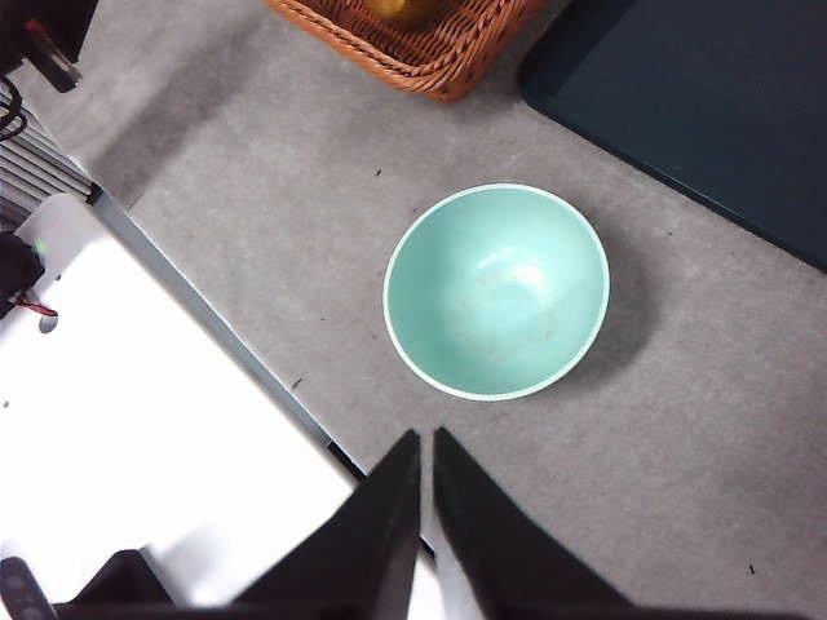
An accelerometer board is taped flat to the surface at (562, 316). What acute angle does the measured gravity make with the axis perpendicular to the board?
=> 41°
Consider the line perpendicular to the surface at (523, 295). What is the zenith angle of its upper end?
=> 8°
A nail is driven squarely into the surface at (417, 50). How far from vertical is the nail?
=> 1°
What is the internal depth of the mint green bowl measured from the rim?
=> 0.05 meters
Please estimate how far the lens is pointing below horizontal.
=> 65°
